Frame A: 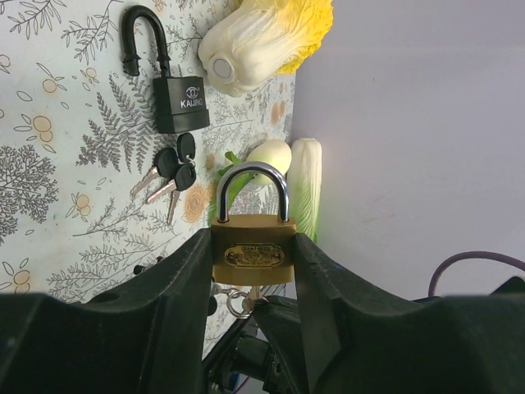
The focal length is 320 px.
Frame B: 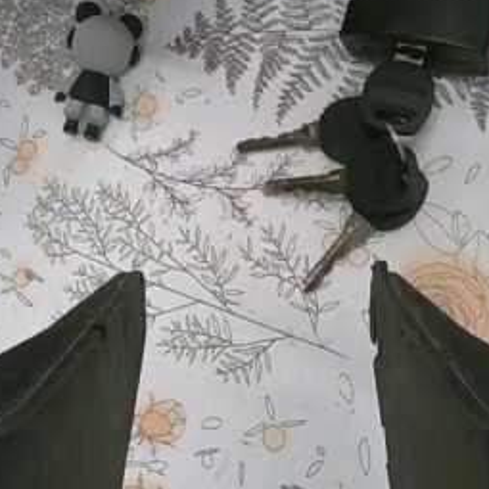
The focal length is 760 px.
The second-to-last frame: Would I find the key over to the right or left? left
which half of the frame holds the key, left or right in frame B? right
